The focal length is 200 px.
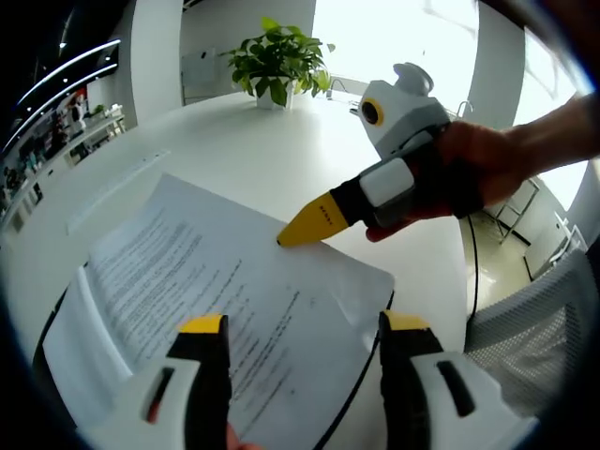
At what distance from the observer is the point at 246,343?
4.57 inches

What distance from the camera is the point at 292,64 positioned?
1.386 feet

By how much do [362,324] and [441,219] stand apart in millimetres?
219

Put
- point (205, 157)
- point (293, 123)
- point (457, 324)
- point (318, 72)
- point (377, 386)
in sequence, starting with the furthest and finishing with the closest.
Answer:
point (318, 72), point (293, 123), point (205, 157), point (457, 324), point (377, 386)

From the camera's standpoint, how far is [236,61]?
487 mm

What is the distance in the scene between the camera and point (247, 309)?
0.135 meters

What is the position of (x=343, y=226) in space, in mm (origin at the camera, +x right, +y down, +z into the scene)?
(25, 1, 122)

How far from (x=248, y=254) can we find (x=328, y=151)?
0.905ft

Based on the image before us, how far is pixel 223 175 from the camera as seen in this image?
27.7 cm

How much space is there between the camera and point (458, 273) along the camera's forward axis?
180mm

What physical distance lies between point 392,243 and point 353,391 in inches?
6.26

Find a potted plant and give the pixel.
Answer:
[277, 66]

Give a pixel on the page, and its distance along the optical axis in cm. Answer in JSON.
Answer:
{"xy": [206, 281], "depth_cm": 14.8}

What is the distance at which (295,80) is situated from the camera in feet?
1.762

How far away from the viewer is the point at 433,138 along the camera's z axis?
111 mm

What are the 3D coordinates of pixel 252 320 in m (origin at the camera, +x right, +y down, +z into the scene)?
(-0.037, 0.070, 0.130)

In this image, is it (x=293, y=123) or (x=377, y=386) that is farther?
(x=293, y=123)

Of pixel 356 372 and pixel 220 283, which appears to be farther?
pixel 220 283

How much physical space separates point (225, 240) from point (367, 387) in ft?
0.592
